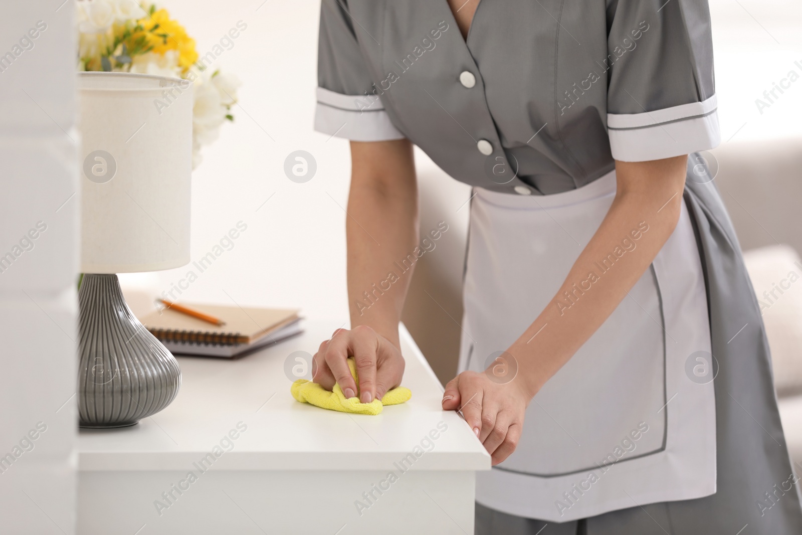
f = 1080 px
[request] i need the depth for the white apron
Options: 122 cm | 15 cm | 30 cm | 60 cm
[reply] 122 cm
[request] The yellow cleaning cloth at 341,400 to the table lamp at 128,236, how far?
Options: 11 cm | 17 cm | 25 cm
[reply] 25 cm
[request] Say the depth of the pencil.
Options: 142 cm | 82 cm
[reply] 142 cm
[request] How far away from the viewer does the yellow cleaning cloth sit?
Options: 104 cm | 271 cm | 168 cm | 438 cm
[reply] 104 cm
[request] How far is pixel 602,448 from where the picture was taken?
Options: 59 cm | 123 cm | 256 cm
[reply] 123 cm
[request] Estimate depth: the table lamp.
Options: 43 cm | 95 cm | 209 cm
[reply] 95 cm
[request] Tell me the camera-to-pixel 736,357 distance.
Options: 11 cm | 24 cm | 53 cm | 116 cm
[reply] 116 cm
